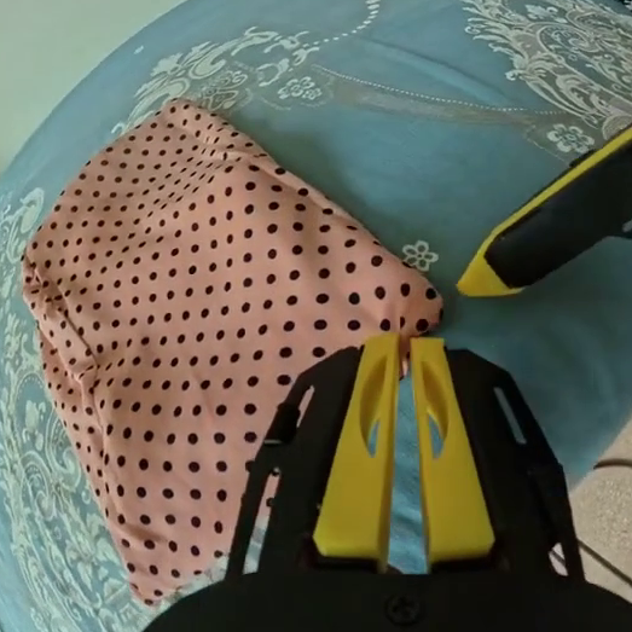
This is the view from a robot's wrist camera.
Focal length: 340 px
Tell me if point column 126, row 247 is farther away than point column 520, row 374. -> yes
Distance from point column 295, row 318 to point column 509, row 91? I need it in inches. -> Approximately 12.1 inches.
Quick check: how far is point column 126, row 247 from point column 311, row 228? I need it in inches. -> Roughly 7.5 inches in a straight line.
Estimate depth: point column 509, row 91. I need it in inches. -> Looks like 10.5 inches.
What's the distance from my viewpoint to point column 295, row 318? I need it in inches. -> Estimated at 9.0 inches.
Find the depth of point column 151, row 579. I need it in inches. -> Around 7.5 inches.
